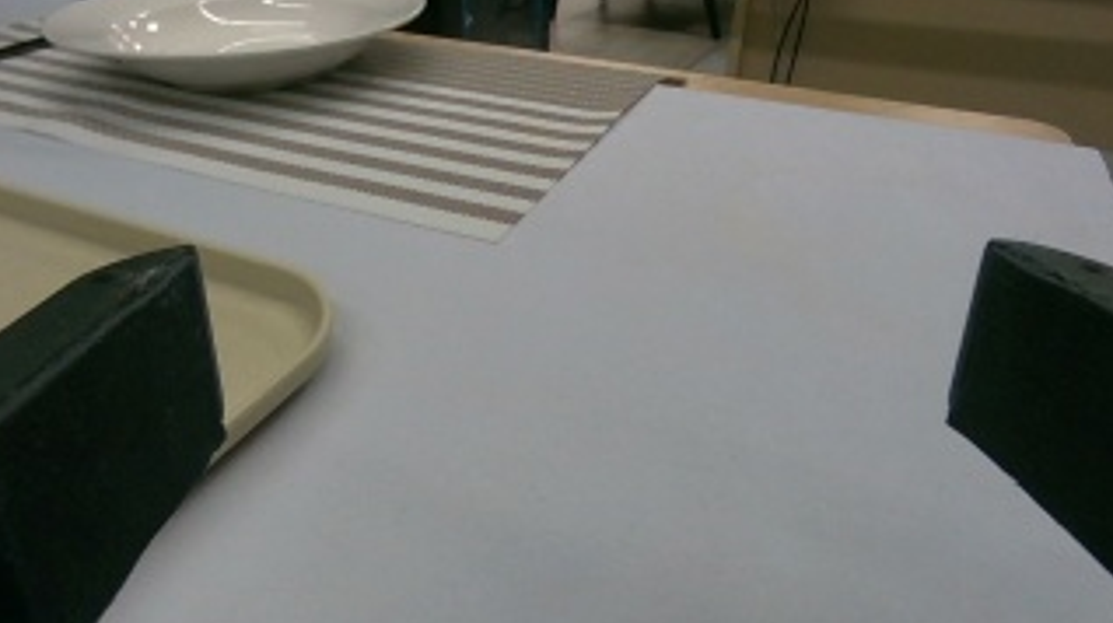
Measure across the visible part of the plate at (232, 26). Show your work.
True size ≈ 18.7 cm
Edges: (55, 46), (418, 16)
Apparent size = √((418 - 55)² + (46 - 16)²) = 364 px
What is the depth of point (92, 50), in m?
0.386
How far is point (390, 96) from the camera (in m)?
0.418
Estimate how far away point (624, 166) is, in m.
0.340
